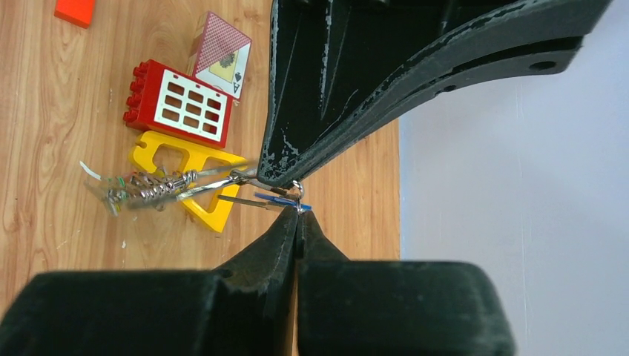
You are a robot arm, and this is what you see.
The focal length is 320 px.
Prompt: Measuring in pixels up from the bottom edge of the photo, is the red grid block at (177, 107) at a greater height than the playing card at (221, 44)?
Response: no

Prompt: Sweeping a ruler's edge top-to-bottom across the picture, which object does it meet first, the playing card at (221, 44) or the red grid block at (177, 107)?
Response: the playing card

